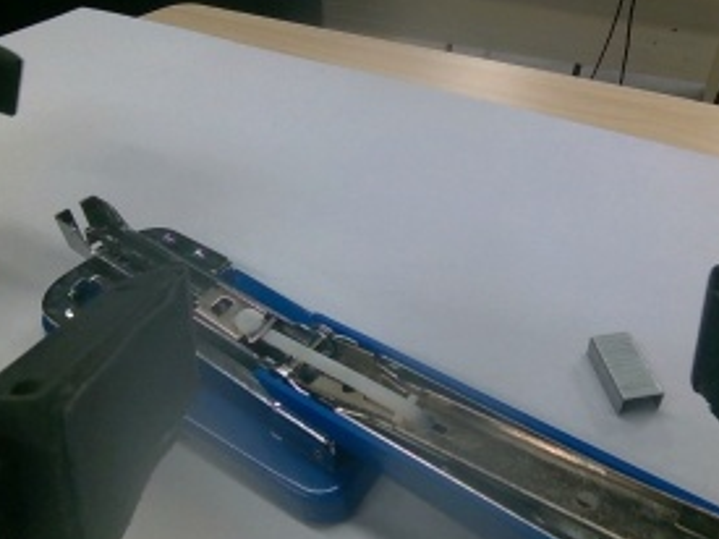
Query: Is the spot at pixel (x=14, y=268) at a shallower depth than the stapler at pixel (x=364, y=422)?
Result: no
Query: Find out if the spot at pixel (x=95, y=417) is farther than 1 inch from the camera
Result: yes
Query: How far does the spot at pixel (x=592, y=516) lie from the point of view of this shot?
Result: 4.2 inches
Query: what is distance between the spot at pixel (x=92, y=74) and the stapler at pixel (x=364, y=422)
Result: 14.0 inches
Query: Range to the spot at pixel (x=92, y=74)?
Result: 15.3 inches
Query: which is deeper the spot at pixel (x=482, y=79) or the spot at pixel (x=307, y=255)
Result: the spot at pixel (x=482, y=79)
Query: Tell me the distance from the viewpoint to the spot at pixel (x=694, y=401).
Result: 6.3 inches
